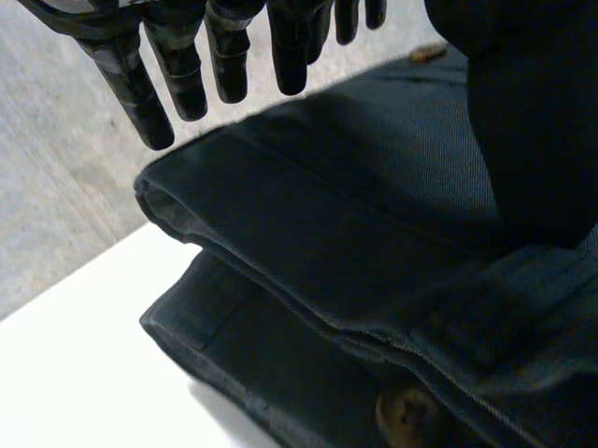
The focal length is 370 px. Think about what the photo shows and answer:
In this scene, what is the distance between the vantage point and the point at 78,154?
1.706ft

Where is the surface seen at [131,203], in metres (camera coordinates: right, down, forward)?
(-0.262, -0.036, 0.567)

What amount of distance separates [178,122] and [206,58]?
12.3 cm

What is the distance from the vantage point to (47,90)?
0.492 m

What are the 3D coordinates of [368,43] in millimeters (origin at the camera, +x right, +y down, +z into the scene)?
(156, -417, 826)

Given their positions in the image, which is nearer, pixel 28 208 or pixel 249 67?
pixel 28 208

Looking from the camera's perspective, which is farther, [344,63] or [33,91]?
[344,63]

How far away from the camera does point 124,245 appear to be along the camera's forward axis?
20.72 inches

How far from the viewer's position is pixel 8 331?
0.419 meters

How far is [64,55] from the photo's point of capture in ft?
1.641

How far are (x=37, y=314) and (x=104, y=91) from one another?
1.045 ft

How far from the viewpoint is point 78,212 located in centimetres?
52.6

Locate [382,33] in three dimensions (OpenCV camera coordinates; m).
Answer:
(0.192, -0.452, 0.847)

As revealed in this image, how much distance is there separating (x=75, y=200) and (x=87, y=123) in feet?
0.366

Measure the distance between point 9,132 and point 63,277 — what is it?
0.676 ft

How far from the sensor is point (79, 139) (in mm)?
519

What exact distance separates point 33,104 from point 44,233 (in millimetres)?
175

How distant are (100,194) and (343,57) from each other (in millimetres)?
560

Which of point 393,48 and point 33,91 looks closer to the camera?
point 33,91

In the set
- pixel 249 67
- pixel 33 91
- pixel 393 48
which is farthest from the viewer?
pixel 393 48

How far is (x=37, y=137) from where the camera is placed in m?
0.490

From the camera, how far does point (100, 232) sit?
0.546 meters

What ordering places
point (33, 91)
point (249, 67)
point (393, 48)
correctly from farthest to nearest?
point (393, 48), point (249, 67), point (33, 91)
